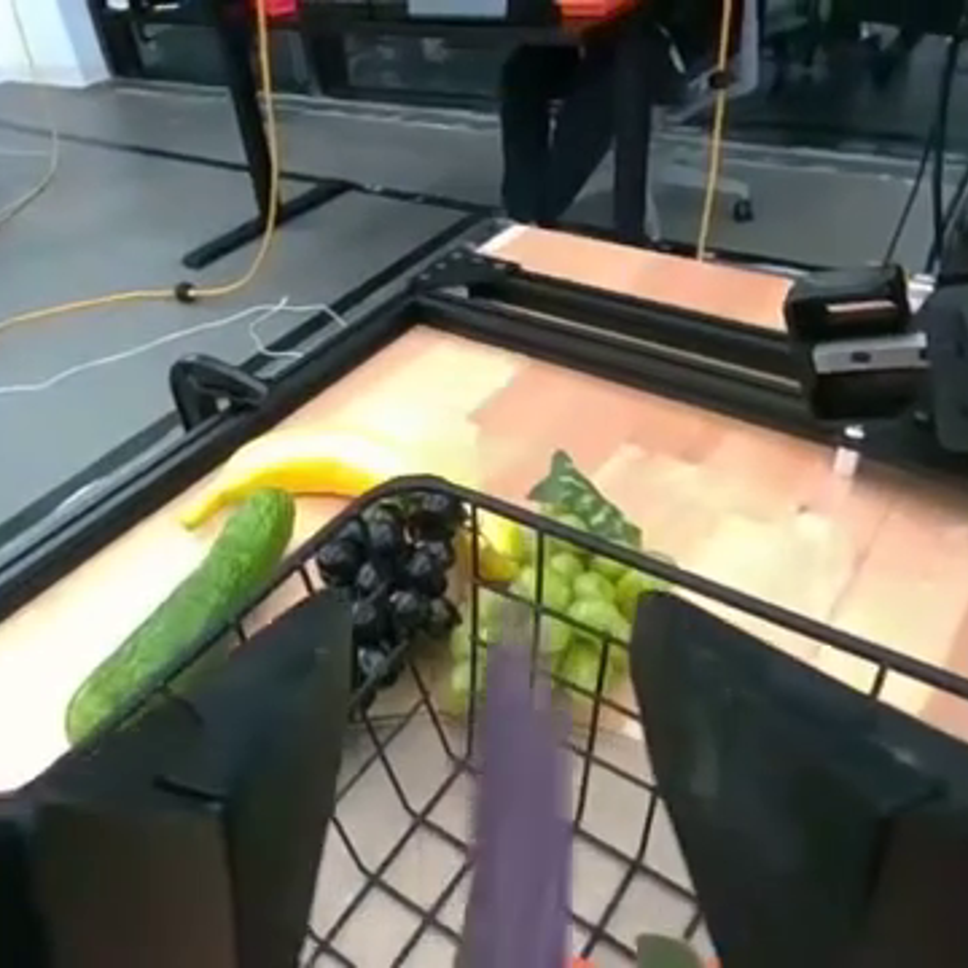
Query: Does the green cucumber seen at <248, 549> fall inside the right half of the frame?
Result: No
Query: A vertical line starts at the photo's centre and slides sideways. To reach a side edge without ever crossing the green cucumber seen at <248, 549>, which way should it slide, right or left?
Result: Right
